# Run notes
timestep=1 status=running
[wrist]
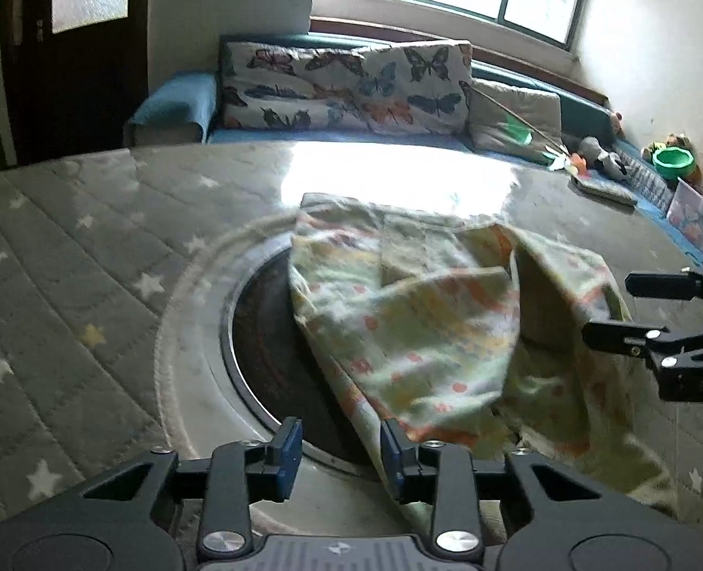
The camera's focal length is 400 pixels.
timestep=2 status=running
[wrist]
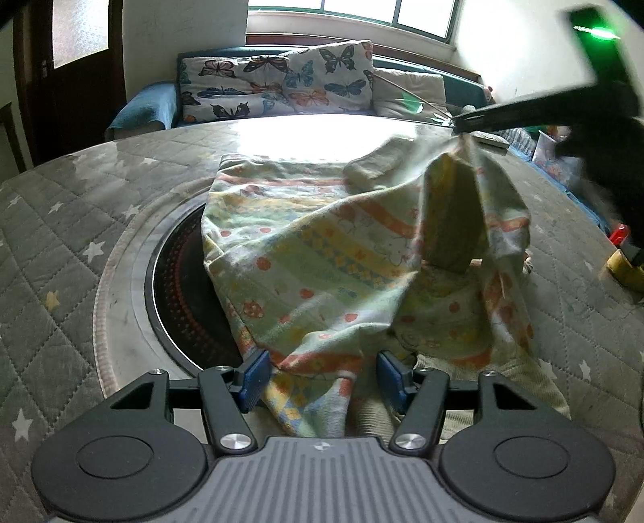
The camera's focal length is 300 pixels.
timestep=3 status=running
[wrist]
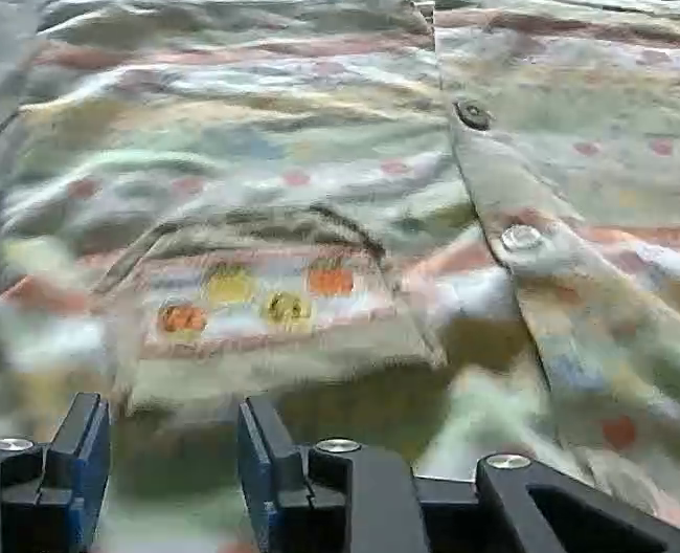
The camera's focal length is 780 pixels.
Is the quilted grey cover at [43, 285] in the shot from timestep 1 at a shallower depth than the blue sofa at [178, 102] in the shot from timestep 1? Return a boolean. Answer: true
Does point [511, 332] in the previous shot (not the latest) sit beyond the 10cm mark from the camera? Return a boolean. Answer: true
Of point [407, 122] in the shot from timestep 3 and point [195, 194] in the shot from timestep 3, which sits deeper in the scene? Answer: Point [407, 122] in the shot from timestep 3, by depth.
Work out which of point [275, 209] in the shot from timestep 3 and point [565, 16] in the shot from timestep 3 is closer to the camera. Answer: That's point [275, 209] in the shot from timestep 3.
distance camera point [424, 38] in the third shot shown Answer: It's roughly 31.3cm from the lens.
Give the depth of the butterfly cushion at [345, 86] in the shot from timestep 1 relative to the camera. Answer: Estimated at 162.6cm.
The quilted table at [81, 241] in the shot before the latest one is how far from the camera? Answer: 22.7cm from the camera.
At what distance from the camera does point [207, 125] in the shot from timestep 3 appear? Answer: About 26.8cm from the camera.
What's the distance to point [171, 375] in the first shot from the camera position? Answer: Looks like 22.7cm.
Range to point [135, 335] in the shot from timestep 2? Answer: Close to 17.1cm.
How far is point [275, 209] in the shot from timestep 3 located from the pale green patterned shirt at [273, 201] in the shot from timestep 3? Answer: Straight line: 0.4cm.
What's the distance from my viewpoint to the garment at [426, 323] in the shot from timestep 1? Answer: It's roughly 24.2cm from the lens.
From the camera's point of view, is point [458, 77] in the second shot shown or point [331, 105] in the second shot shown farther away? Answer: The farther one is point [458, 77] in the second shot shown.
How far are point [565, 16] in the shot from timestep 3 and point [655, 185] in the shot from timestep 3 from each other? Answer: Roughly 11.7cm in a straight line.
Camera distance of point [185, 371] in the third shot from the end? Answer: I'd say 23.2cm.
